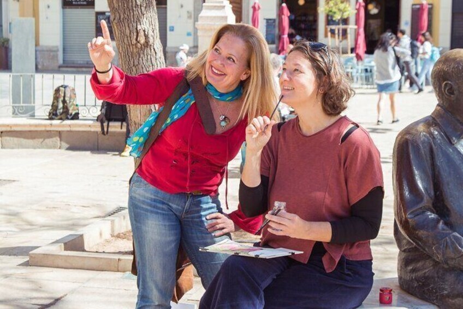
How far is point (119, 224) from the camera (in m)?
6.824
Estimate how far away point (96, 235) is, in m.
6.418
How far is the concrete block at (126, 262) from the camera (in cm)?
562.5
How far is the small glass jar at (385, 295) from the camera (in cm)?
321.7
